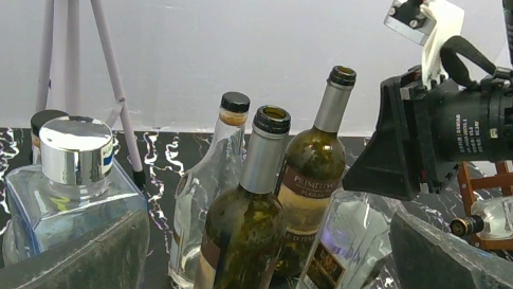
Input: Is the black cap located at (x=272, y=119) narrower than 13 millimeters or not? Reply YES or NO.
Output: NO
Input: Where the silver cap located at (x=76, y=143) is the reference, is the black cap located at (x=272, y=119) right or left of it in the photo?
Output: right
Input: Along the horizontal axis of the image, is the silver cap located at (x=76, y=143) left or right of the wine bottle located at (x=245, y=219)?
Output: left
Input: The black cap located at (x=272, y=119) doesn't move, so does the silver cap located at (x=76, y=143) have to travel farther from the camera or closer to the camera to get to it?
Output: farther
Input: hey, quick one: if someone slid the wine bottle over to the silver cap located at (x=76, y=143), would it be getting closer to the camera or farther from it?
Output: closer
